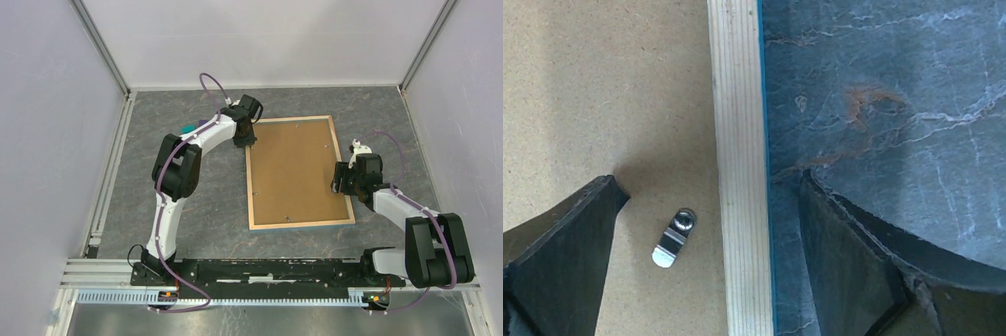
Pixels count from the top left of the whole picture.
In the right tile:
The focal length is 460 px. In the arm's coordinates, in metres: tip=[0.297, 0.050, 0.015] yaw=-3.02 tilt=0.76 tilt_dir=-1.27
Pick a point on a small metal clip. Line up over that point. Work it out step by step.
Small metal clip: at (670, 237)
Where the gripper would land: (708, 180)
Offset right in the image ≈ -0.014 m
Offset up in the image ≈ -0.021 m
Image right, in the arm's axes = (cos(yaw), sin(yaw)) = (cos(-3.02), sin(-3.02)) = (-0.993, -0.121)
Image up, in the arm's axes = (-sin(yaw), cos(yaw)) = (0.121, -0.993)
Move = offset right × image right + offset up × image up = -0.014 × (-0.993, -0.121) + (-0.021) × (0.121, -0.993) = (0.011, 0.023) m
New position = tip + move = (0.297, 0.050) + (0.011, 0.023) = (0.308, 0.073) m
Distance to move = √(0.011² + 0.023²) = 0.025 m
Lined up before the move (within 0.02 m)? 0.025 ≥ 0.02, so no
